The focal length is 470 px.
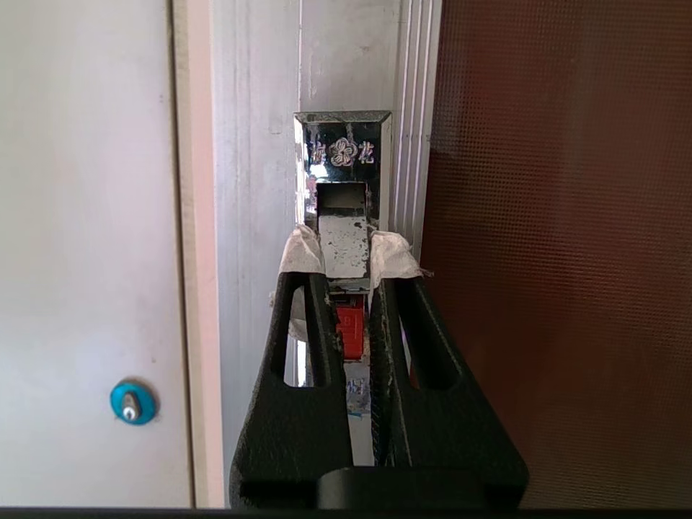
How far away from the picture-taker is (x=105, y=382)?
40.5 cm

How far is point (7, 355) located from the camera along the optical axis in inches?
15.97

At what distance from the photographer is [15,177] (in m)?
0.360

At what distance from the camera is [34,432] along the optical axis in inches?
16.72

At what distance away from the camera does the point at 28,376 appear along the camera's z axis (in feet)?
1.345

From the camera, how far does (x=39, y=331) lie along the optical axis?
1.297 feet

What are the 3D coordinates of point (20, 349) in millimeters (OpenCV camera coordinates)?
(-302, 83, 403)

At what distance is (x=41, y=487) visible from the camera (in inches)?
17.37

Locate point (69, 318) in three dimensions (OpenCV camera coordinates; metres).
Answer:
(-0.244, 0.053, 0.388)

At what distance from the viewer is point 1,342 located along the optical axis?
0.402m

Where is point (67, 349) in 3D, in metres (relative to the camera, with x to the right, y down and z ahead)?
(-0.252, 0.081, 0.397)

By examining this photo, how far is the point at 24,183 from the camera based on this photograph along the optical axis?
14.22 inches
